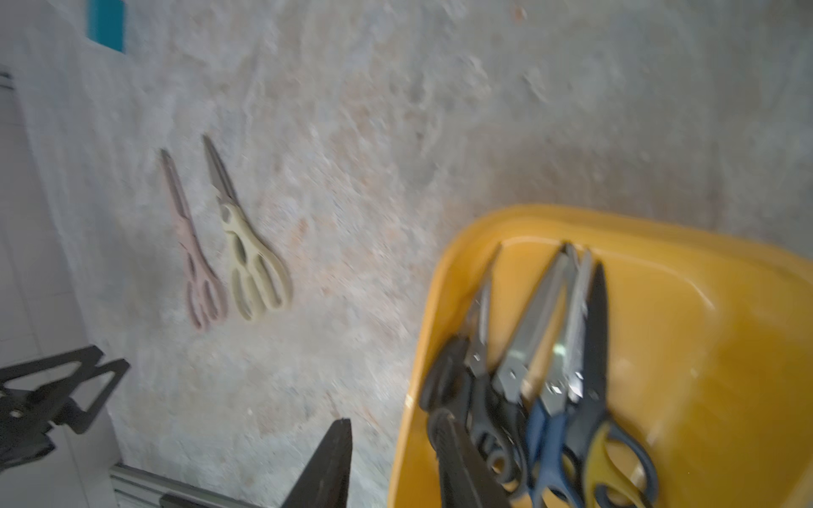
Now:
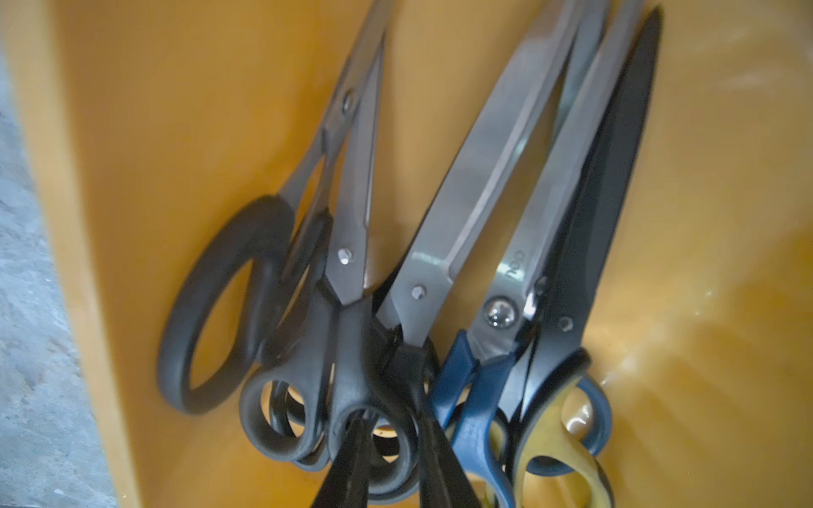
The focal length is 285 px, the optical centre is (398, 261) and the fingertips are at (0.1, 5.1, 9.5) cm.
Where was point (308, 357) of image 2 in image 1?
[464, 401]
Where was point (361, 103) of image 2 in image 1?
[482, 300]
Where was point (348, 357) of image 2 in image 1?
[482, 403]
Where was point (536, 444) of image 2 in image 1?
[593, 471]
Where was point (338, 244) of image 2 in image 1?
[476, 350]
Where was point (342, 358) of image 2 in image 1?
[479, 403]
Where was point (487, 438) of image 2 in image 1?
[560, 463]
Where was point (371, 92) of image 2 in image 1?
[486, 296]
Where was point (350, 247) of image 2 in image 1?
[480, 352]
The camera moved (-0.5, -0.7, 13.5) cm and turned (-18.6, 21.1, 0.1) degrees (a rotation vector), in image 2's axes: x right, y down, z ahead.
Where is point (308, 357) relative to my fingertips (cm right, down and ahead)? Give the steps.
Match in image 1: (464, 401)
Lens distortion: small, but non-square pixels can throw off triangulation
Depth ~ 9.1 cm
Right of the camera ~ -2.8 cm
Down from the camera ~ 2.9 cm
From the fingertips = (right, down, depth) - fingertips = (-2.8, 2.9, 9.1) - (0.1, 5.1, 9.5) = (-2.9, -2.2, -0.4) cm
Between the fingers? no
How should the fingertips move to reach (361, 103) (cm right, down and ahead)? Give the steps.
Match in image 1: (482, 300)
Lens distortion: small, but non-square pixels can throw off triangulation
Depth ~ 7.9 cm
Right of the camera ~ -1.0 cm
Down from the camera ~ -4.1 cm
From the fingertips = (right, down, depth) - fingertips = (-1.0, -4.1, 7.9) - (0.1, 5.1, 9.5) = (-1.1, -9.2, -1.6) cm
Between the fingers? no
